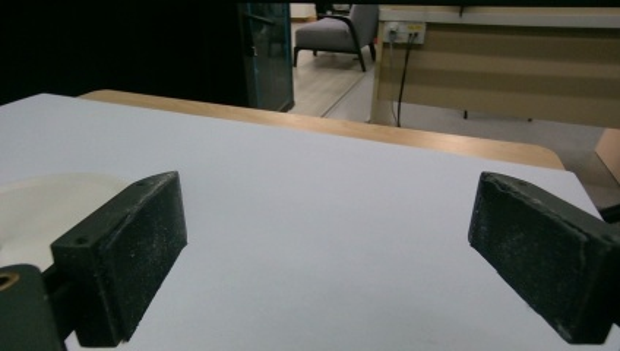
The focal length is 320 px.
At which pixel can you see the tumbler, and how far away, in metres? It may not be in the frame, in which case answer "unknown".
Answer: unknown
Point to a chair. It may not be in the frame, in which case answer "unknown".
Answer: (332, 32)
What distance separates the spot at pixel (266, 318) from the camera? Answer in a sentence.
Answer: The depth is 0.19 m.
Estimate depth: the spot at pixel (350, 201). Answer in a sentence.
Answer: Its depth is about 0.28 m.
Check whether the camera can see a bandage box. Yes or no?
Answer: No.
